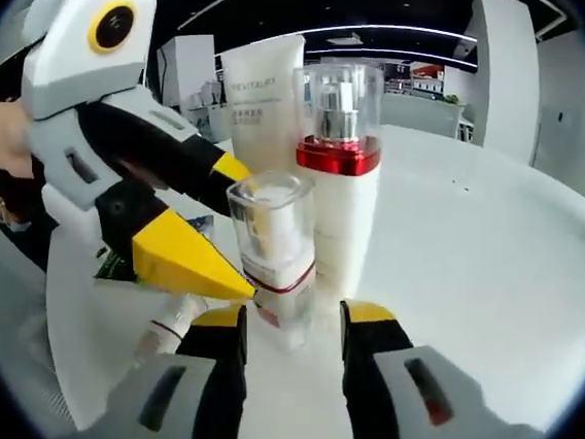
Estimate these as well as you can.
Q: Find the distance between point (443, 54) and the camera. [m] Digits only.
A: 3.043
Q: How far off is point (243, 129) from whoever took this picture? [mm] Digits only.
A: 121
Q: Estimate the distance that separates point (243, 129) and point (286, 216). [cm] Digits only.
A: 7.7
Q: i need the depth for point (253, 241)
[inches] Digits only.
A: 3.2
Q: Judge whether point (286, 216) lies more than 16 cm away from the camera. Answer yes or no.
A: no
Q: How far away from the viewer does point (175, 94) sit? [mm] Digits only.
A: 3237
